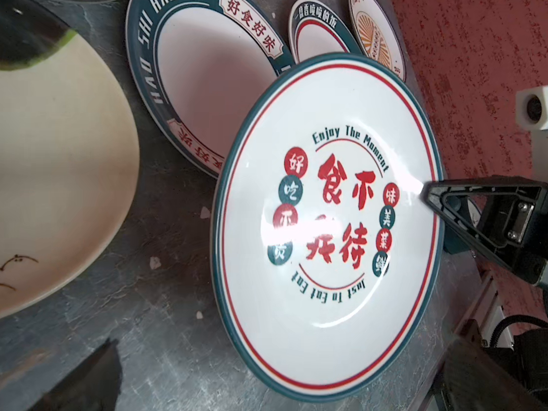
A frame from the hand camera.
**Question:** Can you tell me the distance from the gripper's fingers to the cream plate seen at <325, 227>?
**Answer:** 13.0cm

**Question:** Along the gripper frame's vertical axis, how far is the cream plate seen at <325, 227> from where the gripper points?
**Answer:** 4.3cm down

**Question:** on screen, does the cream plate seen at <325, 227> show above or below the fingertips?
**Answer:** above

